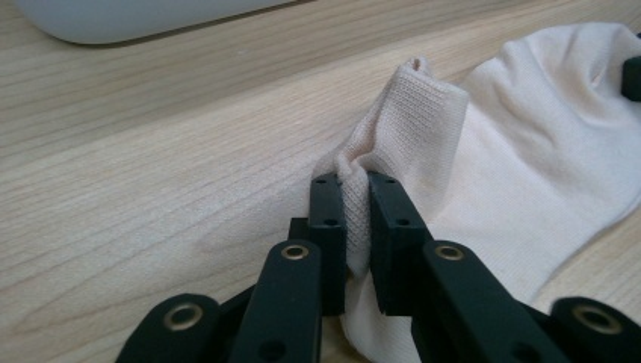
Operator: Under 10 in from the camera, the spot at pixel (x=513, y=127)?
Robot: yes
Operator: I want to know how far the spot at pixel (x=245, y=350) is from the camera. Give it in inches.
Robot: 1.9 in
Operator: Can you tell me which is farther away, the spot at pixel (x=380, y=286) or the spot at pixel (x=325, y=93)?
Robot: the spot at pixel (x=325, y=93)
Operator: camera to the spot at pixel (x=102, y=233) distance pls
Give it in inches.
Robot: 4.1 in
